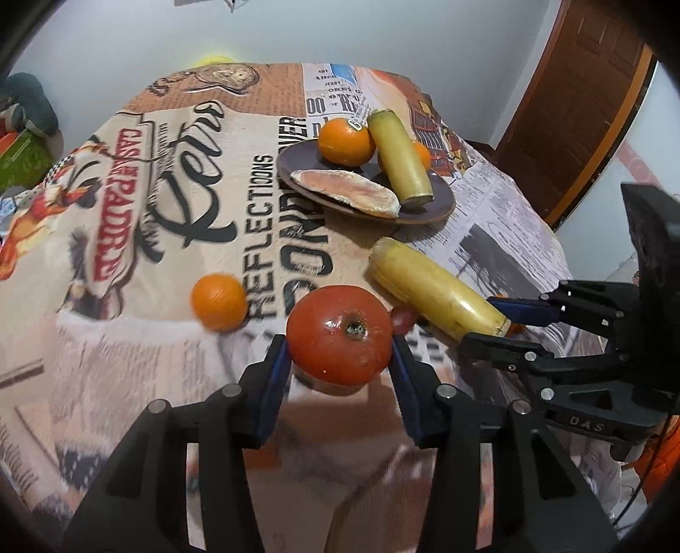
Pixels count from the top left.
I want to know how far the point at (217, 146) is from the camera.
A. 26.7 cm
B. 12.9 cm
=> A
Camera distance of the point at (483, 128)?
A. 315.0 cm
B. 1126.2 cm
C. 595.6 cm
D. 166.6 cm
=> D
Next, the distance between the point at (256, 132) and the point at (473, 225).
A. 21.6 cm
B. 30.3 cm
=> B
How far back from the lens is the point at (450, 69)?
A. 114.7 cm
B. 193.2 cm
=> A
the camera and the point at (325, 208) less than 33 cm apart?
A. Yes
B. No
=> A
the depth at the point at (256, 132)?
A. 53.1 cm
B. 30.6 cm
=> B
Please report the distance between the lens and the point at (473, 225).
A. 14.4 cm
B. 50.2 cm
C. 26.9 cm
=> C
